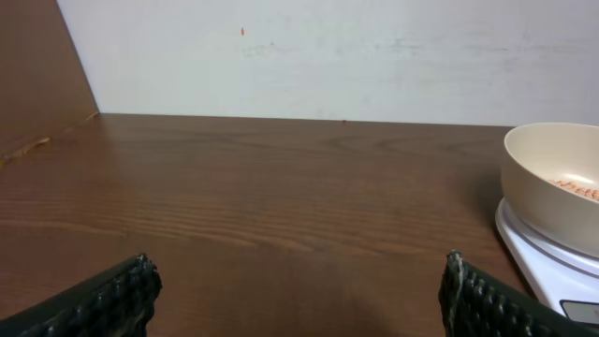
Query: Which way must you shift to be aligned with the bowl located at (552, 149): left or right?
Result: Right, no doubt.
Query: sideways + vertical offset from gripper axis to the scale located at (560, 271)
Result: Go 22.8 cm right and 12.4 cm down.
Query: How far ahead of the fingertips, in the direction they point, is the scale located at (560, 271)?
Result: Around 12.8 cm forward.
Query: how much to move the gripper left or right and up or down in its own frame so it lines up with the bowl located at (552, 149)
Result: It's 28.6 cm right and 5.8 cm down.
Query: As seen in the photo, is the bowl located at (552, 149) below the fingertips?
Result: No.
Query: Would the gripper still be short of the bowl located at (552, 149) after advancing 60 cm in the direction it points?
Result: No.
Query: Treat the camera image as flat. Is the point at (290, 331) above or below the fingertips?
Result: The point at (290, 331) appears below the fingertips in the camera image.
